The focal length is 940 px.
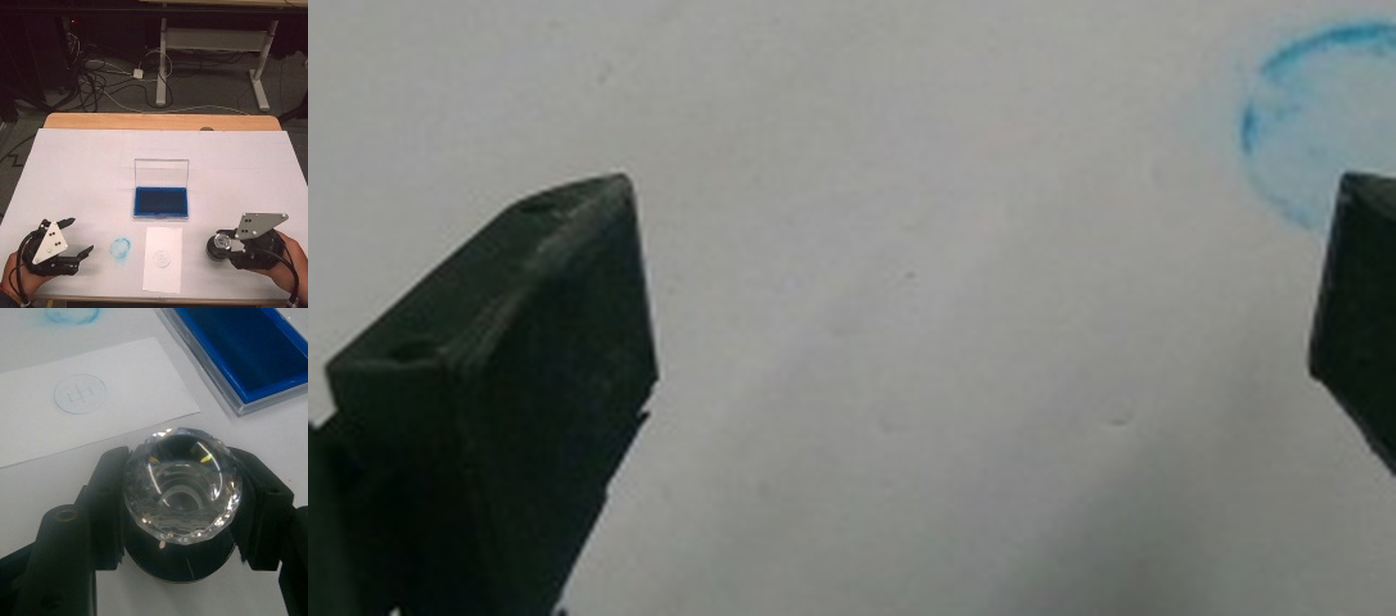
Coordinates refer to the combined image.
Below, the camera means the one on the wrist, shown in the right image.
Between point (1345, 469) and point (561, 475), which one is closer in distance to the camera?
point (561, 475)

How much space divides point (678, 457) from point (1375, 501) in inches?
4.21

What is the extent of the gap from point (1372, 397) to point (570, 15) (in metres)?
0.214

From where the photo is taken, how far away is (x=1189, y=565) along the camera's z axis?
0.124 meters

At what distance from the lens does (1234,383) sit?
0.444 ft

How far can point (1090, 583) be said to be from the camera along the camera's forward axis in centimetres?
12.7

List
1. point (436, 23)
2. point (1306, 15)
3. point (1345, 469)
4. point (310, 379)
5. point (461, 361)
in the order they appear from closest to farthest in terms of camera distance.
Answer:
point (461, 361) → point (1345, 469) → point (1306, 15) → point (310, 379) → point (436, 23)

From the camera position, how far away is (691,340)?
0.569 ft

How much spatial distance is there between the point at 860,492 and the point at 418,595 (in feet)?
0.255

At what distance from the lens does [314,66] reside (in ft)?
0.889

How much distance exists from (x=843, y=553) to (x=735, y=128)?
0.098 metres

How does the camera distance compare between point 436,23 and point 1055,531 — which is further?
point 436,23

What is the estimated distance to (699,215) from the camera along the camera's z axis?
0.190 meters

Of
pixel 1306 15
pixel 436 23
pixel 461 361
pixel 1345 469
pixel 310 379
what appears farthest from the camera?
pixel 436 23

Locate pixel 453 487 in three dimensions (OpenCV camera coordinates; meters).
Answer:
(-0.030, 0.013, 0.073)

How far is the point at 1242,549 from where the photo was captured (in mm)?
123

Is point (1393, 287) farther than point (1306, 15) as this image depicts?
No

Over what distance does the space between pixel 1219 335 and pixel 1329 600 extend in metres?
0.041

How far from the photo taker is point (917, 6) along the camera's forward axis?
20.4 cm

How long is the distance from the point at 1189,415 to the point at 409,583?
10.3 centimetres

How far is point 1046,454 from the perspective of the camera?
14.0cm

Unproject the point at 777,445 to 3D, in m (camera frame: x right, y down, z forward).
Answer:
(-0.012, 0.022, 0.156)

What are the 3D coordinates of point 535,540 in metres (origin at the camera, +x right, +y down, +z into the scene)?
(-0.026, 0.019, 0.081)
